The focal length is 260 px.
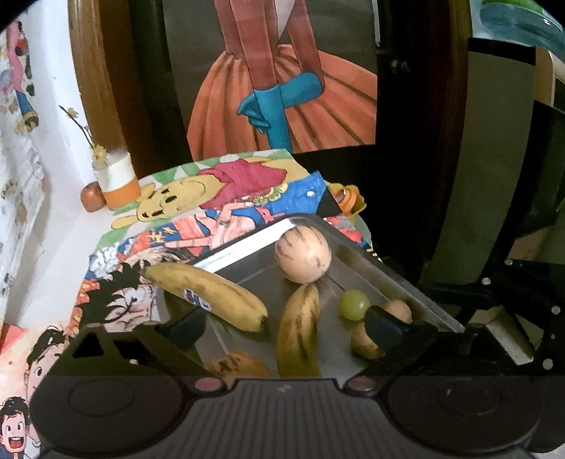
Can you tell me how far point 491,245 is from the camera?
571 mm

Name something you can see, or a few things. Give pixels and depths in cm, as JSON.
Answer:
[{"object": "counter", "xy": [63, 247], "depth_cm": 36.6}, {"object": "sticker", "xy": [193, 297], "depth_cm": 23.5}]

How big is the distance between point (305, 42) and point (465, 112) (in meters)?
0.485

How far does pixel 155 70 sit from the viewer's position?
544mm

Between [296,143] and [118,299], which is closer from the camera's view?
[118,299]

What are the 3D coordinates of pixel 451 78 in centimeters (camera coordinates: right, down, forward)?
(45.2, -45.2, 49.6)

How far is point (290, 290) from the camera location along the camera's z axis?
0.252 meters

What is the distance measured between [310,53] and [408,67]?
31.9cm

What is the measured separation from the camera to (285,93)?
668 millimetres

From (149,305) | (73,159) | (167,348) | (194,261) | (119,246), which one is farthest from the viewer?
(73,159)

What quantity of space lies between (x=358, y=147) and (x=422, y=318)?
74.5cm

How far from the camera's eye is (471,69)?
0.431 meters

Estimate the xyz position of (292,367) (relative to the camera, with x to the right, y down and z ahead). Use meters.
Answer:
(0.005, 0.083, 0.166)

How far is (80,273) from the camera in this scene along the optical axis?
30.7 cm

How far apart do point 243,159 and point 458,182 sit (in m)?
0.623

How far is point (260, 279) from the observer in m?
0.268

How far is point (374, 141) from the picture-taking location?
0.811 metres

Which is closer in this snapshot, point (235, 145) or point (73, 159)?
point (73, 159)
